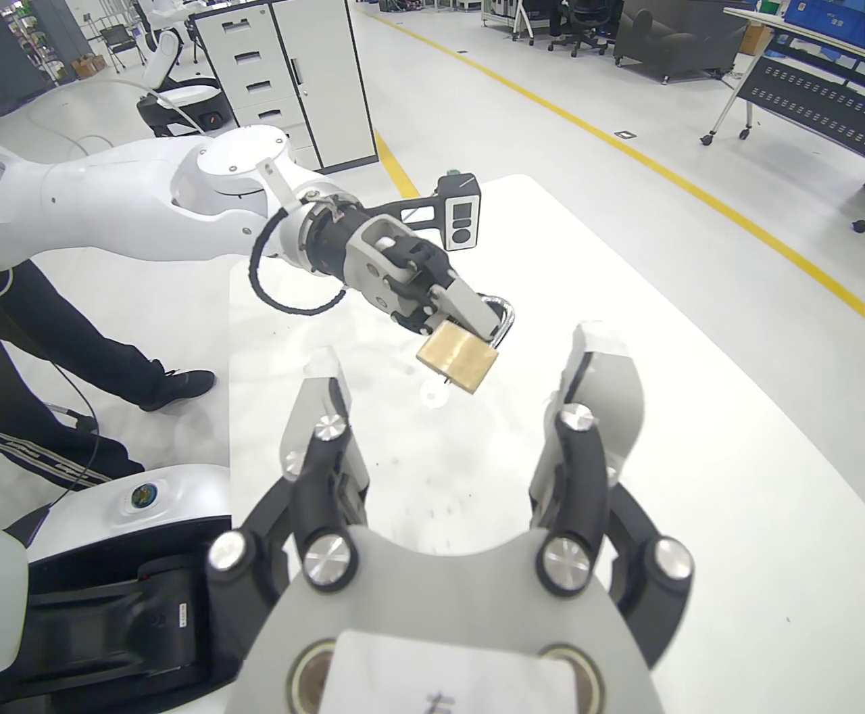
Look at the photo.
Q1. Let's figure out how wide the rectangular brass padlock seen at (451, 350) is. Write numbers in words.
A1. two inches

